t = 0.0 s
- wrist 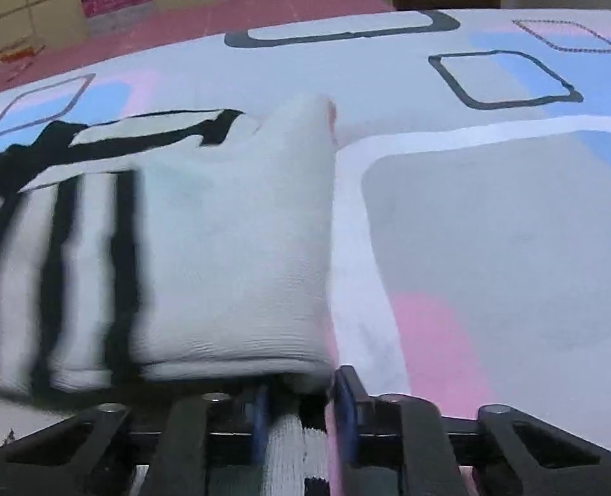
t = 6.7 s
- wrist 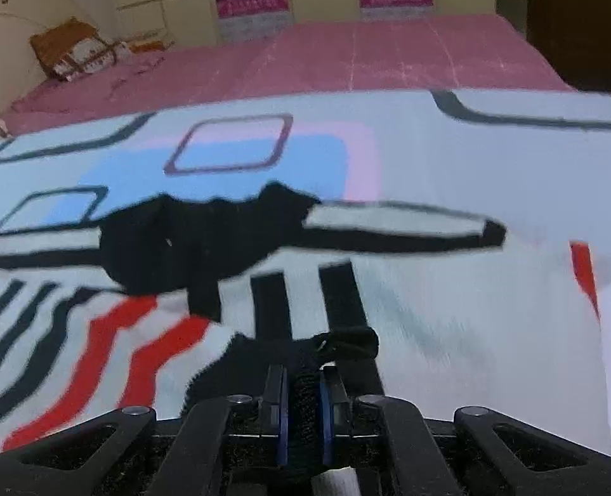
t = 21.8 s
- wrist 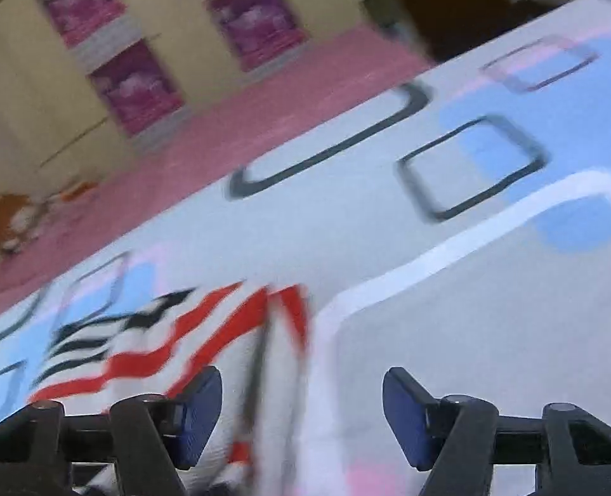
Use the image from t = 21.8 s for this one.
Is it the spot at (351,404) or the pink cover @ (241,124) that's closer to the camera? the spot at (351,404)
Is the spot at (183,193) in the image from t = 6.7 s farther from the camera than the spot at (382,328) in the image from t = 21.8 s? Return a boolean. true
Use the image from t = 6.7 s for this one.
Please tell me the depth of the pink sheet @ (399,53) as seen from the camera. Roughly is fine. 134 cm
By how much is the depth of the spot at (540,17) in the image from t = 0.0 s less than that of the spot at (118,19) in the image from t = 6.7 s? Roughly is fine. 172 cm
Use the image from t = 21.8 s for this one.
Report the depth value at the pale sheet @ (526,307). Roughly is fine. 23 cm
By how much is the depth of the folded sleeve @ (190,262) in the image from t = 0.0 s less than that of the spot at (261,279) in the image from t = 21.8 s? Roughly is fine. 21 cm
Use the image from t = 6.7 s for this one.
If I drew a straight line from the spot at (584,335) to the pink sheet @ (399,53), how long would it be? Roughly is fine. 131 cm
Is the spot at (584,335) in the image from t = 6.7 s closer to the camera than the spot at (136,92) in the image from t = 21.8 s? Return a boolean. true
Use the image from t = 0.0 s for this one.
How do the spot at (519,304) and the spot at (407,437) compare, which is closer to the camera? the spot at (407,437)
